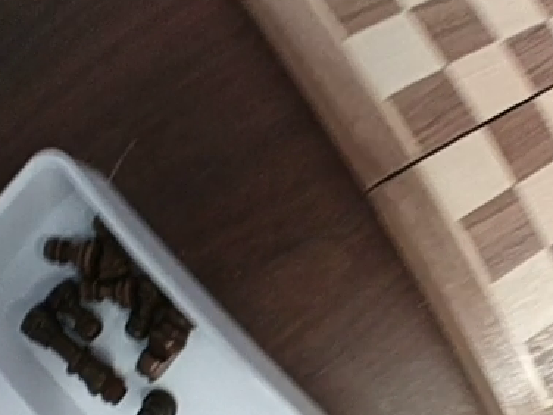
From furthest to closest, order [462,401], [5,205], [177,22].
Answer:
[177,22]
[462,401]
[5,205]

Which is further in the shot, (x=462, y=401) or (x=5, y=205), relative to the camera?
(x=462, y=401)

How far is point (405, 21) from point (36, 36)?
0.584ft

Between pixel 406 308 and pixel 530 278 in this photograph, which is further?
pixel 406 308

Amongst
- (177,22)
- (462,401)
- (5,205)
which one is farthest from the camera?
(177,22)

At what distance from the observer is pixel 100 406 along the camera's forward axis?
0.204 m

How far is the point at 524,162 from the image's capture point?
7.42 inches

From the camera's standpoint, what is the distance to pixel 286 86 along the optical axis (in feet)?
0.720

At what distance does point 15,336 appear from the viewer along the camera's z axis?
0.675ft

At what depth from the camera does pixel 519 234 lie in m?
0.186

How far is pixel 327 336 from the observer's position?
20.8 cm

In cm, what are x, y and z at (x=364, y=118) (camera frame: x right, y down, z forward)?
(3.4, -3.5, 19.1)

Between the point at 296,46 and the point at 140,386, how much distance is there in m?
0.159

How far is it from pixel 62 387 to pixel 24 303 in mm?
43

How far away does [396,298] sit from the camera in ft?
0.687

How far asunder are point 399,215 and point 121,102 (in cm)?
13.4

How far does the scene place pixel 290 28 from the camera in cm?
19.6

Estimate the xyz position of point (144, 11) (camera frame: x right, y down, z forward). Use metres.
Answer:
(-0.065, -0.096, 0.225)

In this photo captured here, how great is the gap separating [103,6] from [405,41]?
0.146m

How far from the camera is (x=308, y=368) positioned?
20.7 centimetres

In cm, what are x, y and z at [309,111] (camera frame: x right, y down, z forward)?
(1.4, -4.3, 21.8)

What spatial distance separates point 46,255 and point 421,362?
0.566ft

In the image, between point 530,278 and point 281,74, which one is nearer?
point 530,278
